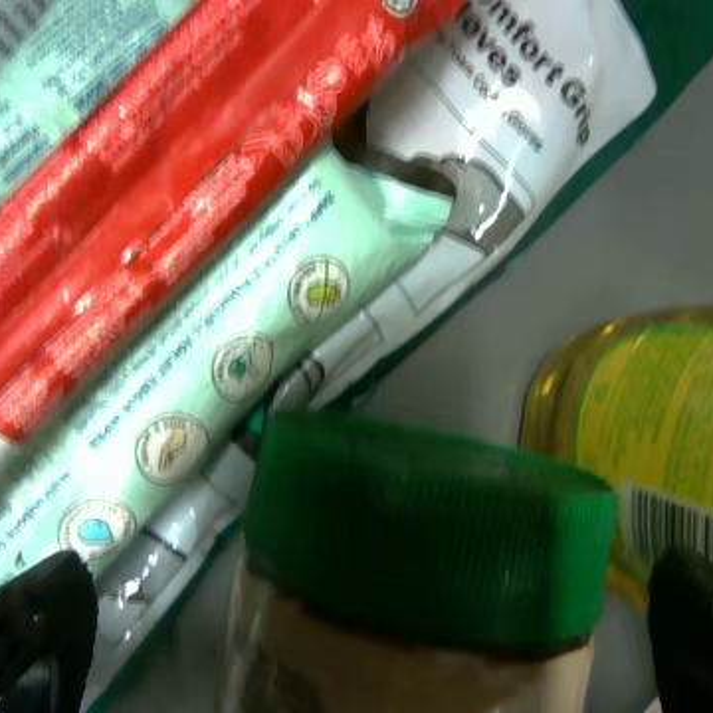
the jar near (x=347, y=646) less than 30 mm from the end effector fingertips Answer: yes
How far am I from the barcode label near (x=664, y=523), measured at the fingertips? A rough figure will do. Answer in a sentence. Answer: The barcode label near (x=664, y=523) is located 5 cm from the end effector's fingertips.
